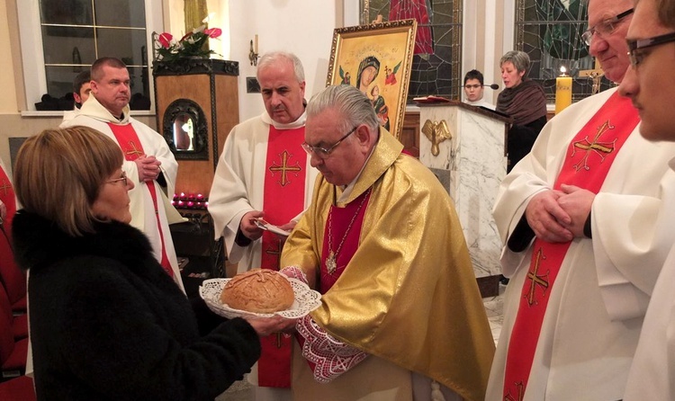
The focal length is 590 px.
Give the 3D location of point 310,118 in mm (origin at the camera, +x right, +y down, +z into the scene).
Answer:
(-99, -308, 2203)

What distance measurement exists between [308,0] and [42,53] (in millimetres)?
3097

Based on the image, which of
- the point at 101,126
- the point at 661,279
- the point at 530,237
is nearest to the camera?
the point at 661,279

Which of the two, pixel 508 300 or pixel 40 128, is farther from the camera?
pixel 40 128

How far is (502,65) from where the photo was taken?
573 centimetres

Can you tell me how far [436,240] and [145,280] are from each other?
104cm

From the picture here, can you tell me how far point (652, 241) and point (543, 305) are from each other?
1.66 ft

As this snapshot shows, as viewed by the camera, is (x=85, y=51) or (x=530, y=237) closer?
(x=530, y=237)

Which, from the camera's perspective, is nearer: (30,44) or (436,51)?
(30,44)

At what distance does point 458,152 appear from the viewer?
190 inches

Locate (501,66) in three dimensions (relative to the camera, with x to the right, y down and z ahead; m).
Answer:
(1.61, -1.32, 5.77)

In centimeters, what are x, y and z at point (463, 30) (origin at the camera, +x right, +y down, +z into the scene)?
(168, -226, 781)

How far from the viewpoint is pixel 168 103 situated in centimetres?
631

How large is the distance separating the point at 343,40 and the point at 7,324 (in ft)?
12.8

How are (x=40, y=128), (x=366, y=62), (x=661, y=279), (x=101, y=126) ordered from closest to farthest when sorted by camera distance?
(x=661, y=279)
(x=101, y=126)
(x=366, y=62)
(x=40, y=128)

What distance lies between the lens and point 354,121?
2.18 metres

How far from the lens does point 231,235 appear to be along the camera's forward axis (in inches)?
131

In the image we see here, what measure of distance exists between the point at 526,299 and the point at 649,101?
1.01m

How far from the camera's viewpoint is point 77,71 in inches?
272

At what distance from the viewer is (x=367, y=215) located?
7.40 feet

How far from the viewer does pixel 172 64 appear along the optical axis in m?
6.20

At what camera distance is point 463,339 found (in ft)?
7.47

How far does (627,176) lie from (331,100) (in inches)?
40.3
